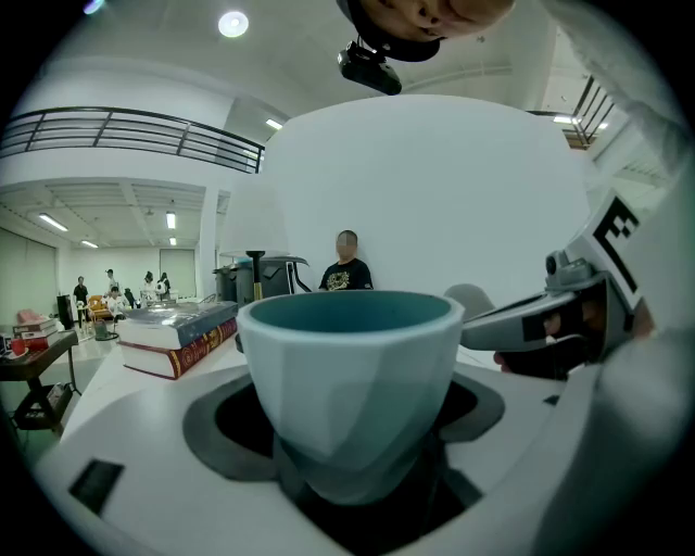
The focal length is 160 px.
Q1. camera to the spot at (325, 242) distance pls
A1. about 5.5 ft

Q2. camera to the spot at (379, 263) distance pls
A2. about 4.6 ft

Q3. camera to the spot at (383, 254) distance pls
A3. about 4.5 ft

